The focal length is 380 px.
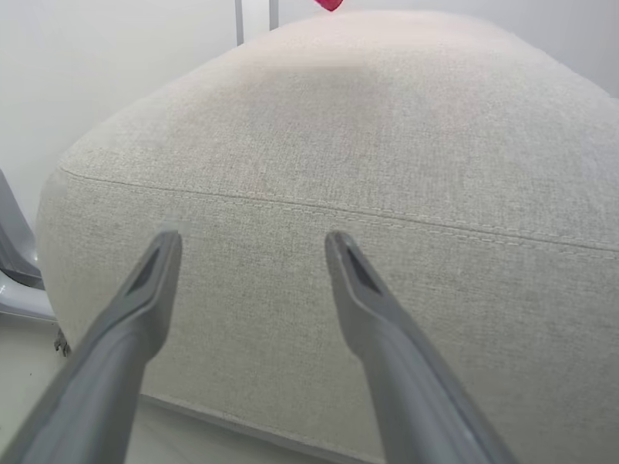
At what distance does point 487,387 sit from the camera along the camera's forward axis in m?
0.24

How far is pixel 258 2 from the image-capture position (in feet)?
4.42

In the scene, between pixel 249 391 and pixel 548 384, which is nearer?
pixel 548 384

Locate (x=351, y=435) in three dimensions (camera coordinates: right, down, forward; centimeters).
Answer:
(3.2, 15.6, 29.9)

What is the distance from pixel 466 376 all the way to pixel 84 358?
0.23 meters

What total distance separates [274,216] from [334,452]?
9.00 inches

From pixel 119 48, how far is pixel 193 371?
708mm

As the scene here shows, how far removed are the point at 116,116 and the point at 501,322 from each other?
36.2cm

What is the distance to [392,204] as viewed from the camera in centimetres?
23.3

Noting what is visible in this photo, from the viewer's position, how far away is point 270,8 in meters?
1.36

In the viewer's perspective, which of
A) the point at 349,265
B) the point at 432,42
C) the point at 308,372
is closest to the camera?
the point at 349,265

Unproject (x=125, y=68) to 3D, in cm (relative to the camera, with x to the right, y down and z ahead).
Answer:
(-39.1, -35.0, 74.6)

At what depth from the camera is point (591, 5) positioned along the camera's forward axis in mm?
1090

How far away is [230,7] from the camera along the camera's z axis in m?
1.24

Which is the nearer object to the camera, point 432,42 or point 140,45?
point 432,42

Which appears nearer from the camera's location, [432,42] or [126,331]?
[126,331]

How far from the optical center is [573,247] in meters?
0.22

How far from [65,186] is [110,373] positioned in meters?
0.28

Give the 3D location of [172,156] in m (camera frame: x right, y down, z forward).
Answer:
(-0.102, -0.057, 0.271)

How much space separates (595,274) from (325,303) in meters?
0.14

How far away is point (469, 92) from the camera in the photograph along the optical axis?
0.32m

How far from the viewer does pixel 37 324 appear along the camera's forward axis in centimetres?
54.9

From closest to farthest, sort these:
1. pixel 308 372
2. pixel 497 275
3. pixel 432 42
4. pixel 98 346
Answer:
1. pixel 98 346
2. pixel 497 275
3. pixel 308 372
4. pixel 432 42
